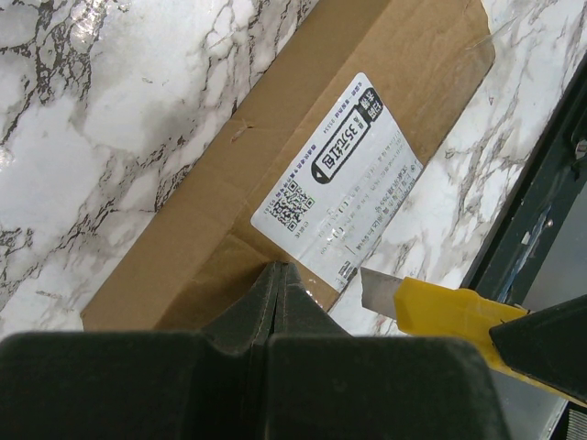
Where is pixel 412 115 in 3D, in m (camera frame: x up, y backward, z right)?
(0.050, -0.163, 0.053)

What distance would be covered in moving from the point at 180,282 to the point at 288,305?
5.1cm

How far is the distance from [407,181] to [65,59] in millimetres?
159

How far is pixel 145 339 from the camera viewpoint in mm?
34

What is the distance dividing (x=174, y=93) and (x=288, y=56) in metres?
0.06

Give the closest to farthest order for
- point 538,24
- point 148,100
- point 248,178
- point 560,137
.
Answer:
point 248,178
point 148,100
point 538,24
point 560,137

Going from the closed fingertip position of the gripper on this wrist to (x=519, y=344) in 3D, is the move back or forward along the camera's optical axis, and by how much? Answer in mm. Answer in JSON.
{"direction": "back", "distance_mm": 36}

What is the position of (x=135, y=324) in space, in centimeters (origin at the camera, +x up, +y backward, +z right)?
(-3.7, -13.4, -6.0)

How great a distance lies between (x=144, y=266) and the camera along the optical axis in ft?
0.51

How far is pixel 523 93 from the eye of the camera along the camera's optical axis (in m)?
0.35

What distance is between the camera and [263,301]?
10.0 centimetres

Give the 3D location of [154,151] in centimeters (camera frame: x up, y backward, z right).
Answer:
(3.6, -17.5, -6.9)

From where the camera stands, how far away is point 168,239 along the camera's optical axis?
154 millimetres

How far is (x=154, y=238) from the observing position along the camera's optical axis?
16.5 centimetres

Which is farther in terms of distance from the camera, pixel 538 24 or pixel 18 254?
pixel 538 24

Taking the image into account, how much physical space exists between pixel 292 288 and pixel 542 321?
0.259 ft

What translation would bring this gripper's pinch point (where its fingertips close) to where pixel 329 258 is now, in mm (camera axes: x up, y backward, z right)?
(3, -12, 21)

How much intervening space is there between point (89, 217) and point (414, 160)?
156 millimetres

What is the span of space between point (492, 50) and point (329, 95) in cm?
10.8

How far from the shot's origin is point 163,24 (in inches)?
6.42

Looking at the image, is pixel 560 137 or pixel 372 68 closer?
pixel 372 68

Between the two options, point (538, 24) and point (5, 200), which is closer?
point (5, 200)

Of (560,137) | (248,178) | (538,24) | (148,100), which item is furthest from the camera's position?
(560,137)

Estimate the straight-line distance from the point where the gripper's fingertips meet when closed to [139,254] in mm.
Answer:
69

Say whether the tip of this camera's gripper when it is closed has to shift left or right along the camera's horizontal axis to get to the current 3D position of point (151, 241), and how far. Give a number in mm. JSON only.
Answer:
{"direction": "left", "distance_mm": 60}

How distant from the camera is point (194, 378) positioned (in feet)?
0.12

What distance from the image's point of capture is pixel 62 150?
15.4 centimetres
